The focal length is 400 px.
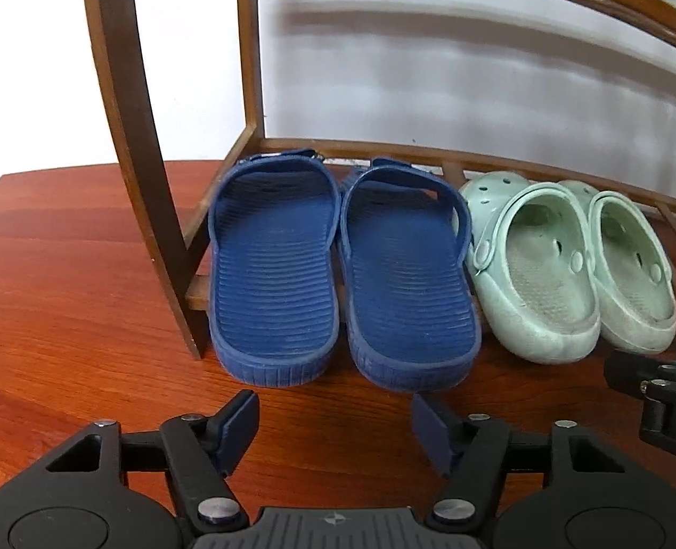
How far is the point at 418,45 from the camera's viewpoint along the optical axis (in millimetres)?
353

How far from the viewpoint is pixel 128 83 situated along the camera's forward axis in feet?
0.466

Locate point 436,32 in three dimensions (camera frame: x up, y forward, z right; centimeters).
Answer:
(24.5, 34.0, 9.7)

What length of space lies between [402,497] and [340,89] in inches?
14.96

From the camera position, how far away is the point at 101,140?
46.0cm

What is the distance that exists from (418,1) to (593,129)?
0.242 meters

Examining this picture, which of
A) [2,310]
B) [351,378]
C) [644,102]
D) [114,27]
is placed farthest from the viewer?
[644,102]

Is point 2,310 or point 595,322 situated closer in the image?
point 595,322

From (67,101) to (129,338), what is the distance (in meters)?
0.384

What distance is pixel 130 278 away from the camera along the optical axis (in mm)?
317

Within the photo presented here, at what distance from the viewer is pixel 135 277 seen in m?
0.318

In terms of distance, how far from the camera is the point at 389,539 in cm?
5.1

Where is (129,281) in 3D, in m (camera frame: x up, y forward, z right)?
(-0.004, 0.313, -0.180)

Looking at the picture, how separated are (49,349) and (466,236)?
12.70 inches

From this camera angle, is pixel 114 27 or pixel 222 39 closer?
pixel 114 27

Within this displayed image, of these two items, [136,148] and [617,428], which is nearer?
[136,148]

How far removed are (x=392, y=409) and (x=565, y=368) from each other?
0.141 metres

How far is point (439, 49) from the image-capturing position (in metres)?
0.351

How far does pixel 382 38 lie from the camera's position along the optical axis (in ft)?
1.156

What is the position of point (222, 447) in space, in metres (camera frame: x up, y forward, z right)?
(-0.045, 0.096, -0.031)

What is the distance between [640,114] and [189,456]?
20.71 inches

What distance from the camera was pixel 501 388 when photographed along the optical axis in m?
0.250

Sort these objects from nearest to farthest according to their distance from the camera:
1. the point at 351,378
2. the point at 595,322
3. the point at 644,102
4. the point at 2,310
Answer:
the point at 595,322
the point at 351,378
the point at 2,310
the point at 644,102
